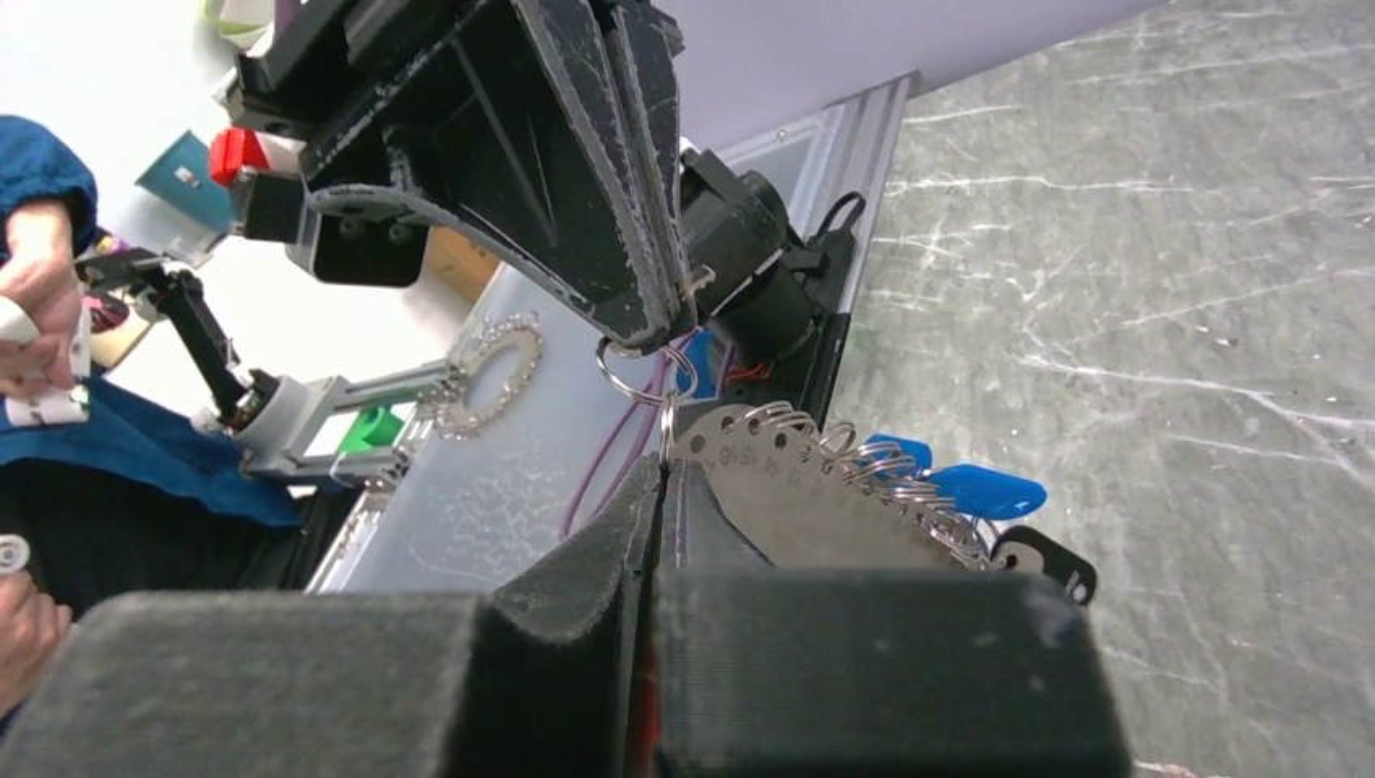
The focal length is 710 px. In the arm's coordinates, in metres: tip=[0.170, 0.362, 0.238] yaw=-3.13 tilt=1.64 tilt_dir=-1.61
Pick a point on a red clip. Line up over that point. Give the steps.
Red clip: at (235, 149)
Going straight down, the gripper lands at: (996, 766)
Error right in the picture ≈ -0.113 m
Error up in the picture ≈ 0.118 m
Picture right, in the arm's axes = (cos(yaw), sin(yaw)) = (cos(-3.13), sin(-3.13)) = (-1.000, -0.012)
Picture up, in the arm's axes = (-sin(yaw), cos(yaw)) = (0.012, -1.000)
Move = error right × picture right + error up × picture up = -0.113 × (-1.000, -0.012) + 0.118 × (0.012, -1.000) = (0.114, -0.117) m
Target = tip + move = (0.170, 0.362) + (0.114, -0.117) = (0.284, 0.245) m
Length of the move = √(0.114² + (-0.117)²) = 0.163 m
Lined up before the move (within 0.02 m)? 0.163 ≥ 0.02, so no
